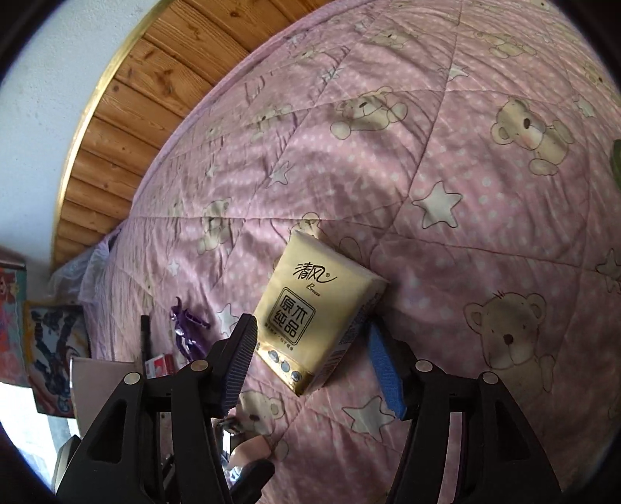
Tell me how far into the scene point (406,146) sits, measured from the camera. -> The depth is 131 mm.
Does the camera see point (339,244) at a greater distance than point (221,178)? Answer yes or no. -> no
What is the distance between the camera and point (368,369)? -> Its depth is about 112 mm.
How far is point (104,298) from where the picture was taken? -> Somewhere near 490 mm.
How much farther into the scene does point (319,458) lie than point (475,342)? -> by 32 mm
